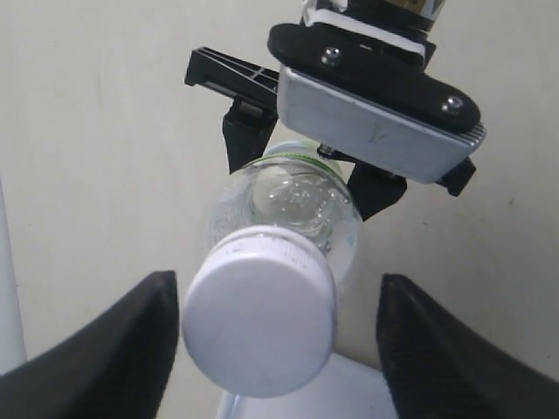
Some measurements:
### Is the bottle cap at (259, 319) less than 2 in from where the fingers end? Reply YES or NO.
YES

